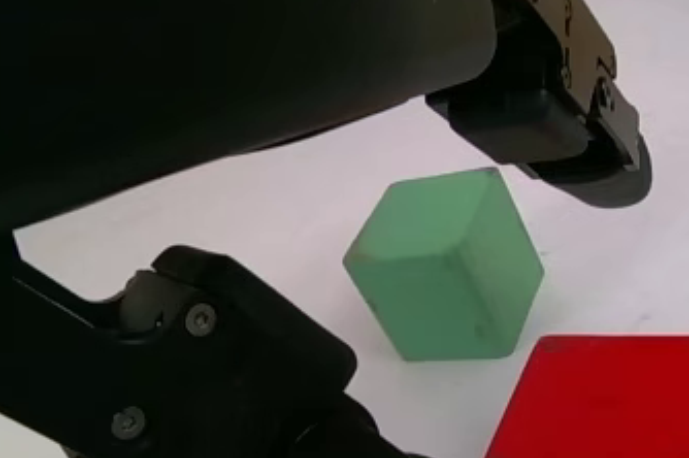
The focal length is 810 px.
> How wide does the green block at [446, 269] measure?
about 5.9cm
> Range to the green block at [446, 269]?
about 25.5cm
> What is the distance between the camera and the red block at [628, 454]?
about 16.0cm
